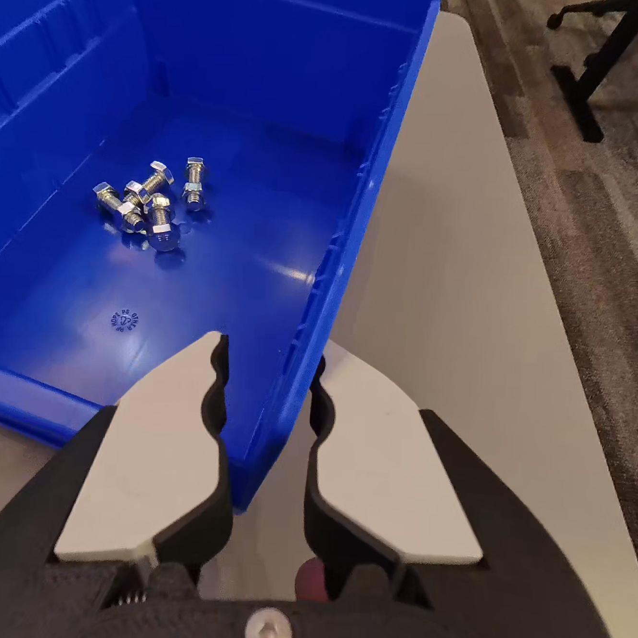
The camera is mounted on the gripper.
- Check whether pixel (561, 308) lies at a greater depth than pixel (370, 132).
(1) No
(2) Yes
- (2)
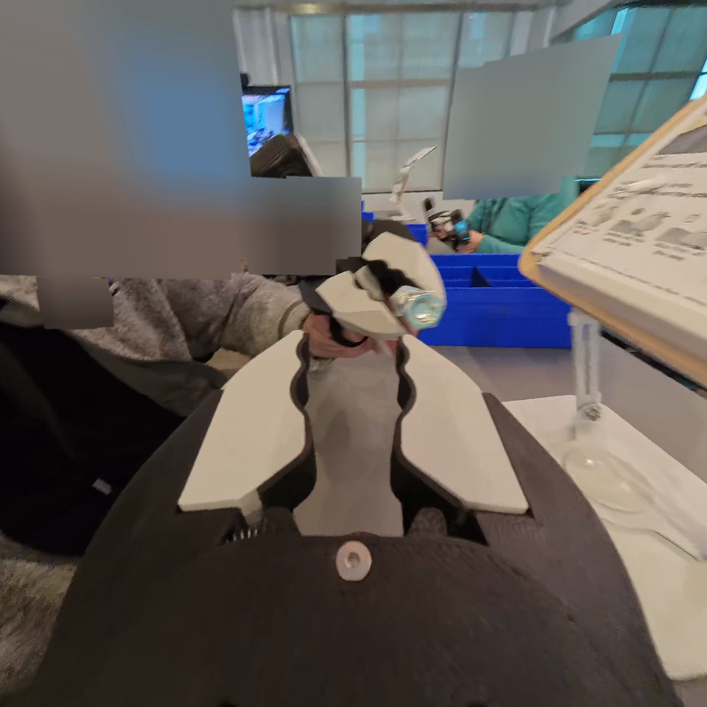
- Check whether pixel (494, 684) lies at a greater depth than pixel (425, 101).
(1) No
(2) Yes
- (1)
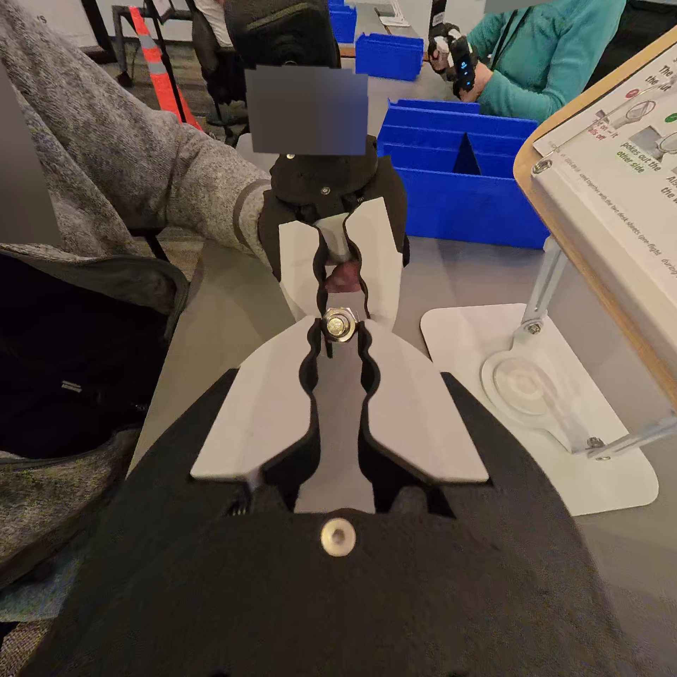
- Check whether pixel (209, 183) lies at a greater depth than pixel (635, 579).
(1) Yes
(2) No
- (1)
